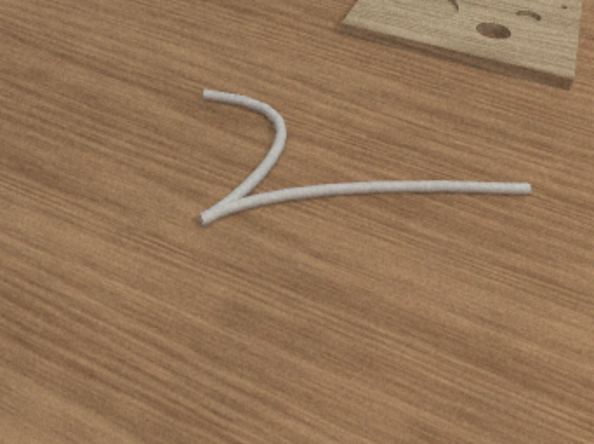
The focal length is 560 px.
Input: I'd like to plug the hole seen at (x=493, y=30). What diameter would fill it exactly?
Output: ~23 mm
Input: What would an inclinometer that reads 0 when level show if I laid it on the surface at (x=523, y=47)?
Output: ~0°
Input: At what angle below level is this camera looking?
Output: ~46°
